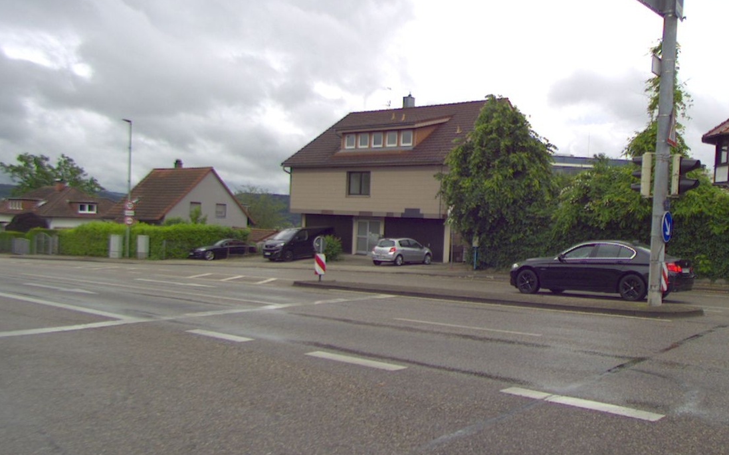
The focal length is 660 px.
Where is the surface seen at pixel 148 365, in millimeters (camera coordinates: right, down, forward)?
(-2377, 1496, 7770)

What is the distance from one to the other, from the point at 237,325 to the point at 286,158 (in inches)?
1450

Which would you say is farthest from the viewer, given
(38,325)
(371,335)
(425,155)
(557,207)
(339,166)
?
(339,166)

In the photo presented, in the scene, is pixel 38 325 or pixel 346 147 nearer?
pixel 38 325

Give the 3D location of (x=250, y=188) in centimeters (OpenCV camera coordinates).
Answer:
(-1343, -448, 8274)

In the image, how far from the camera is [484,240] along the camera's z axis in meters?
29.8

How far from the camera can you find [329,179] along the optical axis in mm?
44010

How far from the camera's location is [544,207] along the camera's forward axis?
2790cm

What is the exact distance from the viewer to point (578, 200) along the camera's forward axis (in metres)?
25.6

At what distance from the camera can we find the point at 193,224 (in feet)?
151

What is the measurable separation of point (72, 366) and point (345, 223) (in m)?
36.8

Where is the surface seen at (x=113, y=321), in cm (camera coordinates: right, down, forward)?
(-414, 152, 1173)

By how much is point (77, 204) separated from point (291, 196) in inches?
1386

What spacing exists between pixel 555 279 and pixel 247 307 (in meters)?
7.91

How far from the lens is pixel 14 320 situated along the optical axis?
12.3 metres

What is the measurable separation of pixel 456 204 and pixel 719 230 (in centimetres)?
1198

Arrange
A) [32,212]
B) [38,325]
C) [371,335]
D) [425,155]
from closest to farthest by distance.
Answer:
1. [371,335]
2. [38,325]
3. [425,155]
4. [32,212]

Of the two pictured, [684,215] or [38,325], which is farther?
[684,215]

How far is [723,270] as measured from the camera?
73.7 ft

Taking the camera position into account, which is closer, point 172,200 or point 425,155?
point 425,155

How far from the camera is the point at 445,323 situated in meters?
10.9

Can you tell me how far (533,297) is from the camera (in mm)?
14064

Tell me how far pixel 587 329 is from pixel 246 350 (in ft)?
16.4
